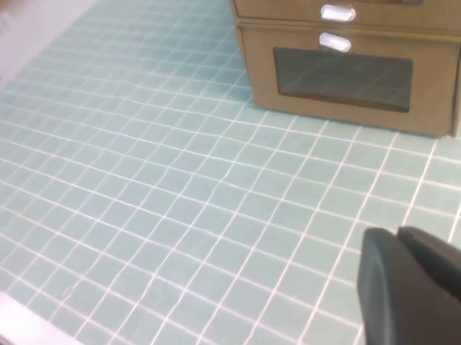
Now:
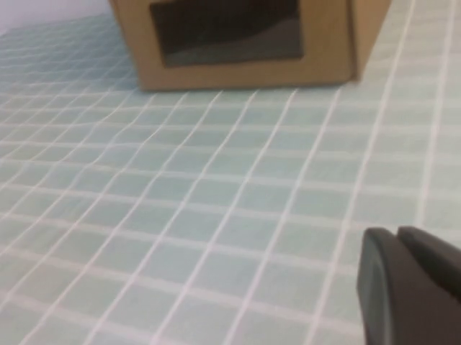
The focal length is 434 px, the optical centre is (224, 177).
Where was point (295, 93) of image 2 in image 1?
[396, 137]
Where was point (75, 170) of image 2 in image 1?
[210, 183]
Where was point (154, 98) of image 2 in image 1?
[267, 115]
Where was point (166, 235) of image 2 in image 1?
[293, 260]
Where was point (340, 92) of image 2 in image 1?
[436, 144]
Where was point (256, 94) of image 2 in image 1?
[360, 130]
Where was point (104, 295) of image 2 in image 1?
[254, 304]
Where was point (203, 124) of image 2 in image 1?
[314, 155]
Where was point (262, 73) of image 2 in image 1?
[369, 115]
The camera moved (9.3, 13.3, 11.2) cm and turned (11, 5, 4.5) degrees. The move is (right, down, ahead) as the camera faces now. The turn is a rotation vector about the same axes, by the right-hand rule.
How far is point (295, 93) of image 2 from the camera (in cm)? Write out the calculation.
In image 1: (396, 137)
Lens distortion: small
Without the rotation = (396, 137) rotated by (-11, -5, -4.5) degrees = (353, 209)
Disparity in y = 209 - 93 = 116 px
Pixels from centre = 209 - 177 = 32 px
Depth = (focal length * move down - pixels from centre * move ahead) / disparity = (434 * 13.3 - 32 * 11.2) / 116 = (5772.2 - 358.4) / 116 = 5413.8 / 116 = 46.7 cm
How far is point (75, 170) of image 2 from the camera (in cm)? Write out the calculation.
In image 1: (210, 183)
Lens distortion: small
Without the rotation = (210, 183) rotated by (-11, -5, -4.5) degrees = (175, 271)
Disparity in y = 271 - 170 = 101 px
Pixels from centre = 271 - 177 = 94 px
Depth = (focal length * move down - pixels from centre * move ahead) / disparity = (434 * 13.3 - 94 * 11.2) / 101 = (5772.2 - 1052.8) / 101 = 4719.4 / 101 = 46.7 cm
